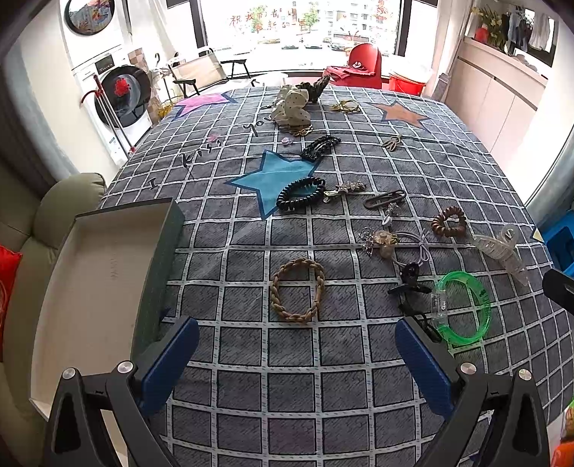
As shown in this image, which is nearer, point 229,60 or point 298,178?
point 298,178

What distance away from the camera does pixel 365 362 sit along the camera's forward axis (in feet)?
0.534

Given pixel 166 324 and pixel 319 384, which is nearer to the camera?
pixel 319 384

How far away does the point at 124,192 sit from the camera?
31.7 cm

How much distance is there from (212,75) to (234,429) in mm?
1902

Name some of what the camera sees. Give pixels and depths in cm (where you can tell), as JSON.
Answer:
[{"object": "sofa", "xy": [47, 203]}, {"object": "open empty box", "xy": [104, 279], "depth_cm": 21.8}, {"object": "gold charm", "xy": [394, 142], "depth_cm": 33.7}, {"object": "black beaded clip", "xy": [320, 148], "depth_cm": 31.9}, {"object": "polka-dot scrunchie", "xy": [291, 108], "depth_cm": 35.7}, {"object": "black coil tie", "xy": [301, 194]}]

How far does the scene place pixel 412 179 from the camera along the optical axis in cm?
28.6

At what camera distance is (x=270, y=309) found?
7.76 inches

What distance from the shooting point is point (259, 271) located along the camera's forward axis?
0.723 ft

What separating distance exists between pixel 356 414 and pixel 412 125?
48.4 cm

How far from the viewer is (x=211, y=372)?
16.5 centimetres

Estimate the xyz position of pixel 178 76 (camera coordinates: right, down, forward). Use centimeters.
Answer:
(-75.8, -109.6, 123.0)

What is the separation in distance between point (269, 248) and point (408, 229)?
0.510ft

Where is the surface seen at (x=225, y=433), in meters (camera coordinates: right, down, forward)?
(-0.052, 0.159, 0.132)

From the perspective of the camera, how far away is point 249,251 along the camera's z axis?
234 mm

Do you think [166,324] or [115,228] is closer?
[166,324]

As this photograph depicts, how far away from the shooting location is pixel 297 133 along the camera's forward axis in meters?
0.362

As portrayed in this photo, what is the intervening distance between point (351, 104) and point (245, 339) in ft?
1.574
